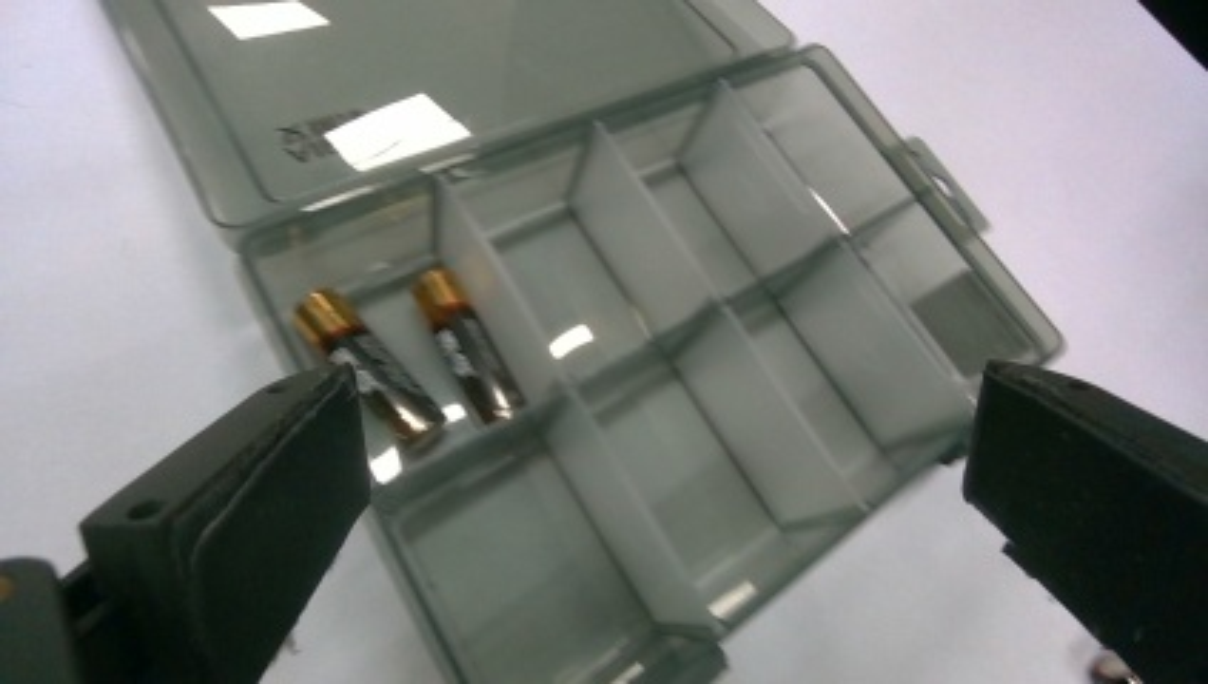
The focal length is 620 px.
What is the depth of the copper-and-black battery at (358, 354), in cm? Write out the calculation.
Actual size ≈ 4.9 cm
Opposite edges: (306, 297), (435, 438)
Apparent size = √((435 − 306)² + (438 − 297)²) = 191 px
Distance from the camera = focal length × actual size / apparent size = 620 × 4.9 / 191 = 15.9 cm
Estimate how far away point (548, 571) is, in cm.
16.4
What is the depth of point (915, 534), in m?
0.199
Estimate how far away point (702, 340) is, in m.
0.176
